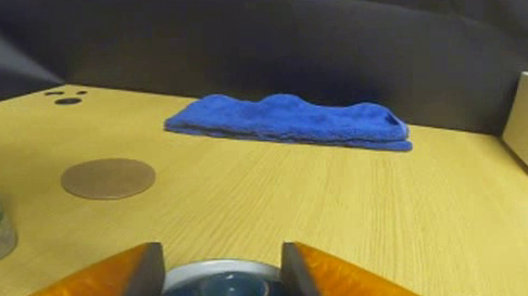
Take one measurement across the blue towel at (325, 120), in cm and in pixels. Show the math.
Actual size ≈ 33.0 cm
Opposite edges: (181, 110), (407, 127)
Size in the image = √((407 - 181)² + (127 - 110)²) = 227 px
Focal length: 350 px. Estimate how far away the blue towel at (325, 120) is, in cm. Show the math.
Distance from the camera = focal length · actual size / size in the image = 350 · 33.0 / 227 = 50.9 cm
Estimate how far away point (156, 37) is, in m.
0.584
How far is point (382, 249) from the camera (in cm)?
23.2
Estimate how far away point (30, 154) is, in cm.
36.9
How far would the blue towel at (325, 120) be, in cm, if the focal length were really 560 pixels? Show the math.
Distance from the camera = focal length · actual size / size in the image = 560 · 33.0 / 227 = 81.4 cm
